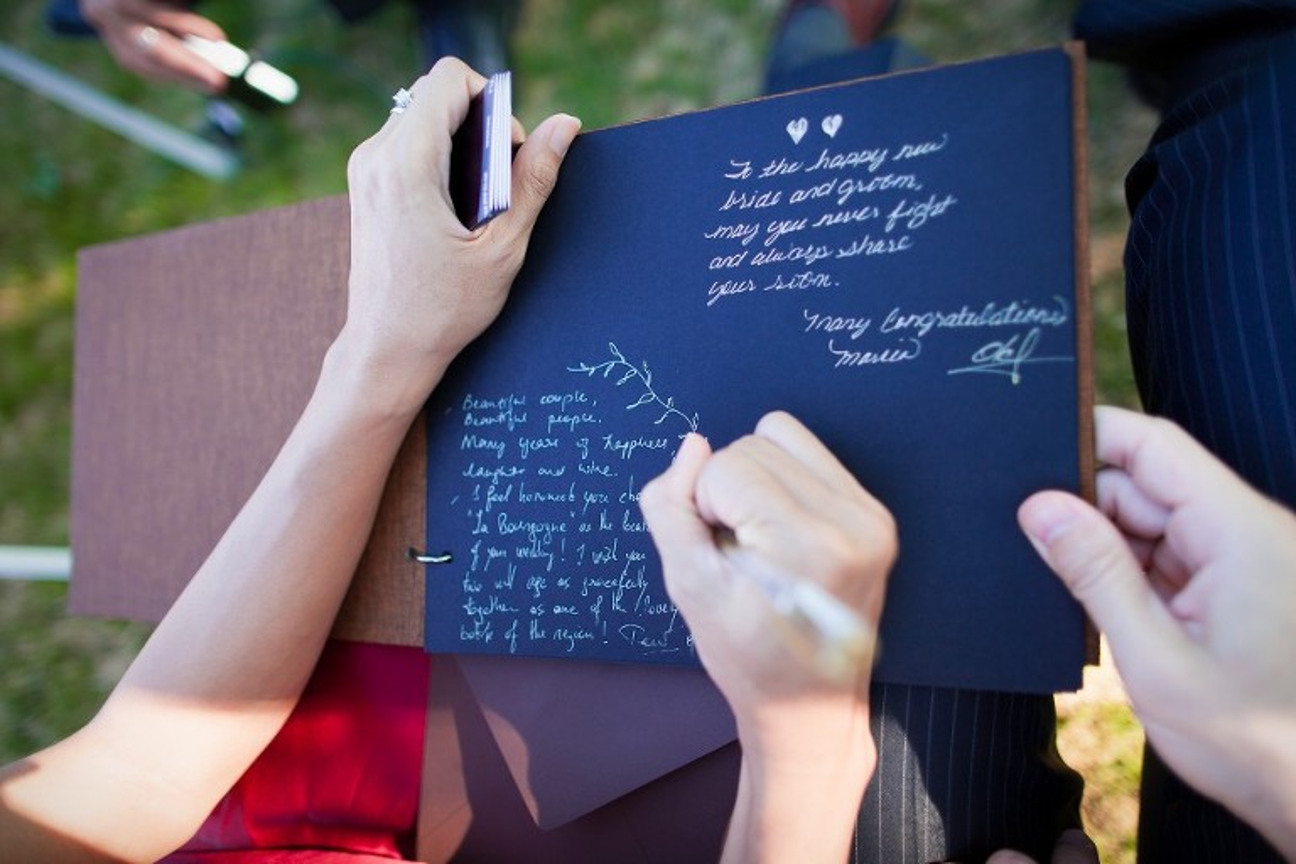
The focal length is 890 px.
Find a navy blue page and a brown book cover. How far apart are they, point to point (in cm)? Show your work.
Navy blue page: at (805, 324), depth ≈ 39.2 cm
Brown book cover: at (215, 409), depth ≈ 55.3 cm
Difference across the image ≈ 33.9 cm
Depth difference = 55.3 - 39.2 = 16.1 cm
Straight-line distance = √(difference across the image² + depth difference²) = √(33.9² + 16.1²) = 37.5 cm
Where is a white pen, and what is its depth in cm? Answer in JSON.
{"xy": [814, 621], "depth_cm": 32.3}
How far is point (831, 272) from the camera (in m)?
0.39
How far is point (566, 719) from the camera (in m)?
0.46
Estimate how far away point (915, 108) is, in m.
0.37
